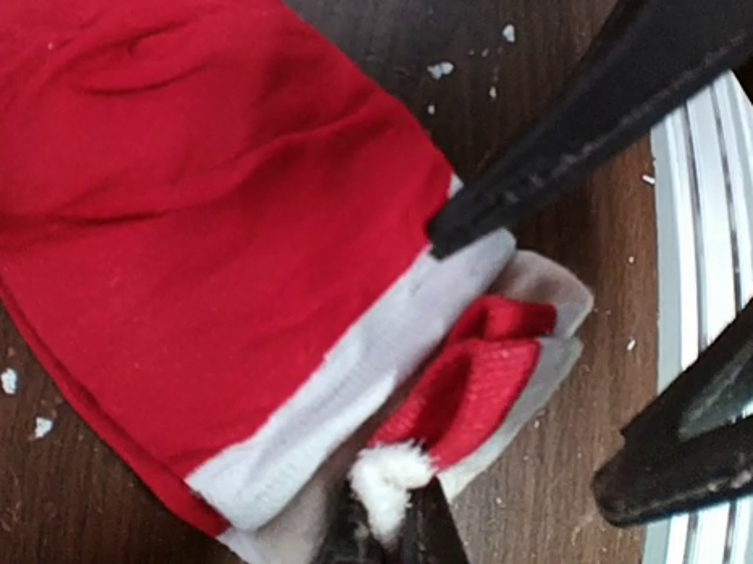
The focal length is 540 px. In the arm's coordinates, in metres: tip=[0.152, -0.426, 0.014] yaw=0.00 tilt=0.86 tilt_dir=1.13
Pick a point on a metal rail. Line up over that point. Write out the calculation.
Metal rail: pixel (702, 220)
Spot straight below the gripper: (374, 491)
Gap right in the image ≈ 0.134 m
Gap up in the image ≈ 0.076 m
Image right, in the arm's axes = (cos(yaw), sin(yaw)) = (cos(0.00), sin(0.00)) = (1.000, 0.000)
Image up, in the arm's axes = (-sin(yaw), cos(yaw)) = (0.000, 1.000)
Move = gap right * image right + gap up * image up = 0.134 * (1.000, 0.000) + 0.076 * (0.000, 1.000) = (0.134, 0.076) m
Target = tip + move = (0.152, -0.426) + (0.134, 0.076) = (0.286, -0.350) m
Distance to move = sqrt(0.134^2 + 0.076^2) = 0.154 m
Lined up before moving (within 0.02 m)? 0.154 >= 0.02, so no
